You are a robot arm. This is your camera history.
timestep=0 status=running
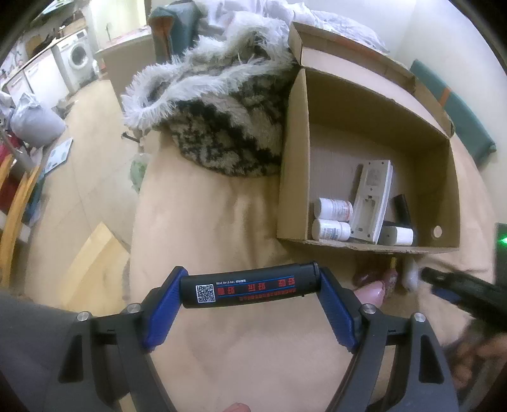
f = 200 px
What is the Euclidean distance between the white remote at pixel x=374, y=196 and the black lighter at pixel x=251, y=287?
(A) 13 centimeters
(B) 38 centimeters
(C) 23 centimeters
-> (C) 23 centimeters
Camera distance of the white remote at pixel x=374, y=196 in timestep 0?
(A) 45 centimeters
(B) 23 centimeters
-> (B) 23 centimeters
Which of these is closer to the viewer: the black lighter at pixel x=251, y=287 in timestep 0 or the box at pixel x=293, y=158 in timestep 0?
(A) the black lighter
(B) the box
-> (A) the black lighter
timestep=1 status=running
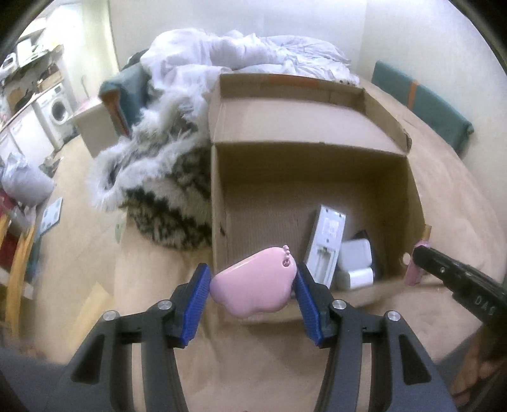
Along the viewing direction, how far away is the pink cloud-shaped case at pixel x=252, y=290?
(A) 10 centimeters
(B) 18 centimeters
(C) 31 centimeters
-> (A) 10 centimeters
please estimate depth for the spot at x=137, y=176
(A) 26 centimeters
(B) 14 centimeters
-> (A) 26 centimeters
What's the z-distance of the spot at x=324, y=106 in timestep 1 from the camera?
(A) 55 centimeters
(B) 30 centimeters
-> (B) 30 centimeters
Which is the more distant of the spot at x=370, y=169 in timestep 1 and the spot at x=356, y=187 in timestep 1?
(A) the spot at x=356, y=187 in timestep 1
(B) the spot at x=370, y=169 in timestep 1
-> (A) the spot at x=356, y=187 in timestep 1
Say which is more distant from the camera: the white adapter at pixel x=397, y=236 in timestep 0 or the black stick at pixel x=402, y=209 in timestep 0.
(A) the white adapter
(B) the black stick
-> (B) the black stick
